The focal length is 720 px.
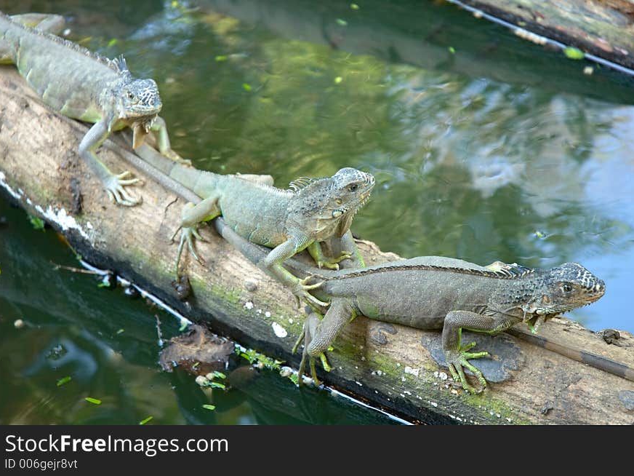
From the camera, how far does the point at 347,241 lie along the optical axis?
15.6ft

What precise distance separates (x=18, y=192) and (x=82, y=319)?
1.25 meters

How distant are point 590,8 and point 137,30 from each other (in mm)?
5338

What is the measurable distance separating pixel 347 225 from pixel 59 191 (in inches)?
94.4

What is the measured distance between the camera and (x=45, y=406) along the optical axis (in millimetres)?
4816

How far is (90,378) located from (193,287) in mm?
954

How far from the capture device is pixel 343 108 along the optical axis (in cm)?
763

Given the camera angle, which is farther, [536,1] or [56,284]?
[536,1]

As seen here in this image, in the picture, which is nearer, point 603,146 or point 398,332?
point 398,332

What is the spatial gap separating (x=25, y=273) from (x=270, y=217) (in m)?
2.52

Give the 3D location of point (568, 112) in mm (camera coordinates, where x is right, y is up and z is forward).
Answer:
(2630, 1313, 7559)

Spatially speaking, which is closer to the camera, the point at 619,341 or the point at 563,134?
the point at 619,341

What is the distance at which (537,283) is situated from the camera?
397 centimetres

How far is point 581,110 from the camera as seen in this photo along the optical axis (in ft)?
24.9

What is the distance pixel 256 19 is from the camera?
913 cm

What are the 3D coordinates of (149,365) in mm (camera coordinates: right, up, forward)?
(-1205, -912, 5191)

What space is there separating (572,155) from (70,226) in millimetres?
4608

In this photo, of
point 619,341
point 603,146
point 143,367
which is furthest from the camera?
point 603,146

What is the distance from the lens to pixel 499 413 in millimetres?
4070

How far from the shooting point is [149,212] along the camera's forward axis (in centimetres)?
525

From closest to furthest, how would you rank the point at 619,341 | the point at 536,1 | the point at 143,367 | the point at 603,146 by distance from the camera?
the point at 619,341
the point at 143,367
the point at 603,146
the point at 536,1

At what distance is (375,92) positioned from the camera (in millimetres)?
7859

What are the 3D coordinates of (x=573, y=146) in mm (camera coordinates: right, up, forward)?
(2492, 887, 7020)
